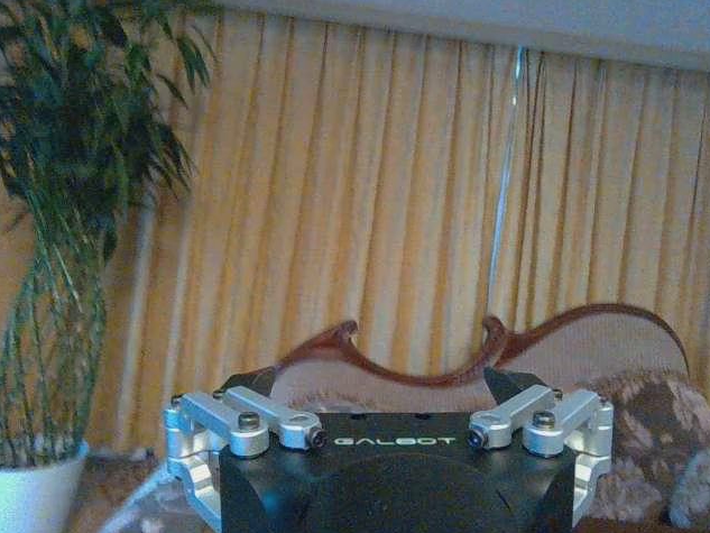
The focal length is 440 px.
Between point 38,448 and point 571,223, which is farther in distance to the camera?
point 571,223

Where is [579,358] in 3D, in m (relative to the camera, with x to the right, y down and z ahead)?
(0.843, 0.346, 1.638)

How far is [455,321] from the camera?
219.3cm

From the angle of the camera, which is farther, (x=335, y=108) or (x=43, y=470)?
(x=335, y=108)

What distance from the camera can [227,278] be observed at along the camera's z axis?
2.20 meters

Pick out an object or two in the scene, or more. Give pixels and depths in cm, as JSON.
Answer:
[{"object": "plant", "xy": [54, 233], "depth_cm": 148.8}]

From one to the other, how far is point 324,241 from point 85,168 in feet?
3.53

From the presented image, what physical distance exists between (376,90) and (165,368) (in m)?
1.73

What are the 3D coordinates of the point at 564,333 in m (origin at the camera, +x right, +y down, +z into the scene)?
(0.816, 0.262, 1.699)

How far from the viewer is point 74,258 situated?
1525 mm

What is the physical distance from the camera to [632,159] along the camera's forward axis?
229.8 centimetres

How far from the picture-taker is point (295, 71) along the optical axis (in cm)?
223.7

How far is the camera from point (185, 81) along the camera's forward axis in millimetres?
2213

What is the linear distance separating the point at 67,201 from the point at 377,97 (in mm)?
1465

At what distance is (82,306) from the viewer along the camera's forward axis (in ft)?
5.14

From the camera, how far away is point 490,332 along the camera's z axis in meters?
1.72

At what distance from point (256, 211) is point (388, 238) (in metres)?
0.67
